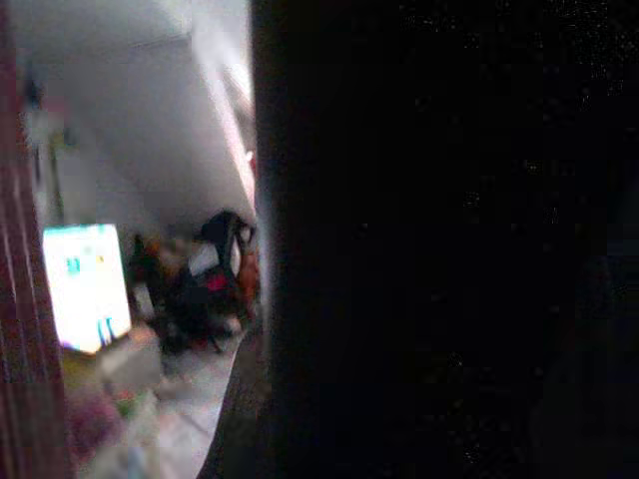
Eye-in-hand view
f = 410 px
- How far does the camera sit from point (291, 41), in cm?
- around 5.3 cm
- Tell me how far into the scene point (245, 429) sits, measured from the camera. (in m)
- around 0.067 m
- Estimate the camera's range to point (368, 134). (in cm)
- around 5.5 cm
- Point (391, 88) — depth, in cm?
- around 5.4 cm
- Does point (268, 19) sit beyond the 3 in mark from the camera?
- no
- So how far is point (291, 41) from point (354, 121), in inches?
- around 0.5 in
